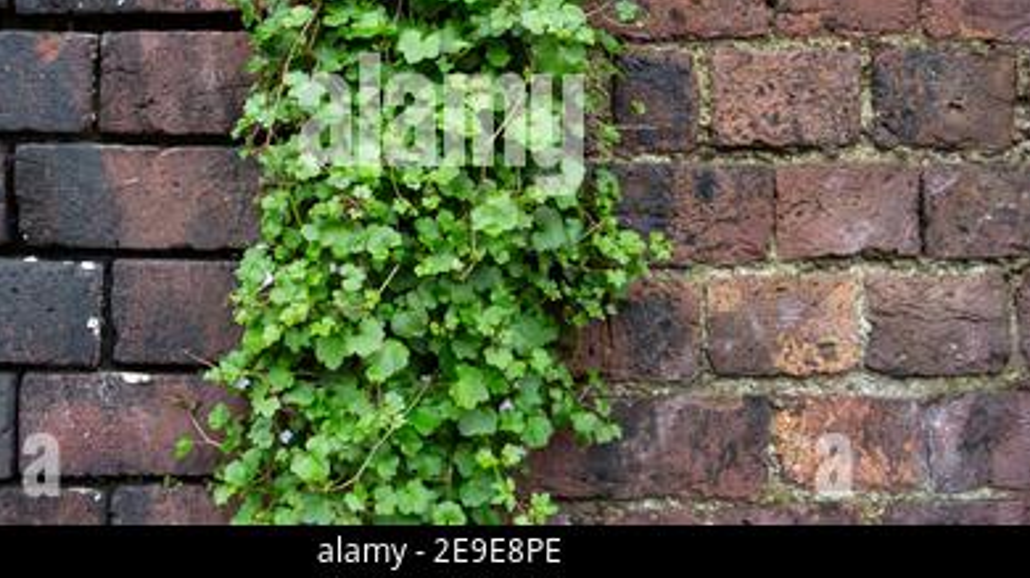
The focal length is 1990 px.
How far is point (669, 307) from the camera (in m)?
1.34
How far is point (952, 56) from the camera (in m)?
1.36
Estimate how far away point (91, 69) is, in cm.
133.9
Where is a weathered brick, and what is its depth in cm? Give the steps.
Pixel: (136, 196)
Opposite edges: (17, 191), (252, 201)
Apparent size = √((252 − 17)² + (201 − 191)²) = 235 px
Actual size ≈ 15.8 cm
Depth = focal length × actual size ÷ apparent size = 1990 × 15.8 ÷ 235 = 133.8 cm
